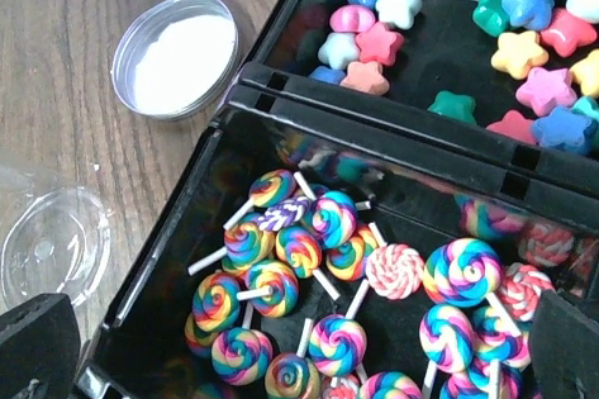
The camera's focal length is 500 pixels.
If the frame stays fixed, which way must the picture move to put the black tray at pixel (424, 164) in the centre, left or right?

left

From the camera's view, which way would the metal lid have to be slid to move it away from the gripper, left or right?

left

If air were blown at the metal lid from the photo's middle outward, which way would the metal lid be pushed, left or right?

left

